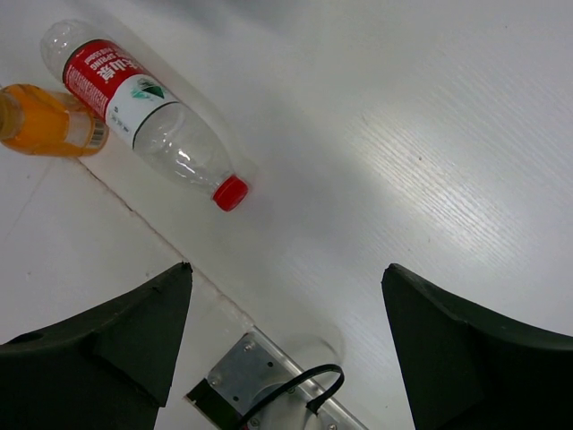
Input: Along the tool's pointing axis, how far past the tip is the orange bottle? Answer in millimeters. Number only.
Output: 181
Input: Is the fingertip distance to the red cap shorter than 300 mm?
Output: Yes
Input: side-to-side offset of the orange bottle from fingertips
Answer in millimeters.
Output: 212 to the left
